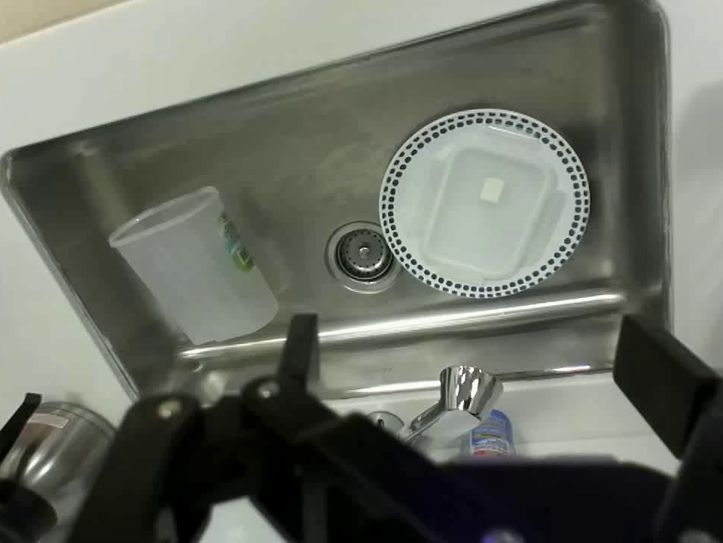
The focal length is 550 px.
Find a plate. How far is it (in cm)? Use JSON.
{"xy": [395, 204], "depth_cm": 75.0}
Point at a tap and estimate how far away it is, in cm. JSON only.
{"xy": [467, 391], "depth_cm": 49.7}
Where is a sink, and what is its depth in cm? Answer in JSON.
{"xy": [297, 181], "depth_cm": 76.4}
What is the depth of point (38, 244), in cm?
69.8
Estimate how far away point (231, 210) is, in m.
0.807
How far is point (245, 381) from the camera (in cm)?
86.6
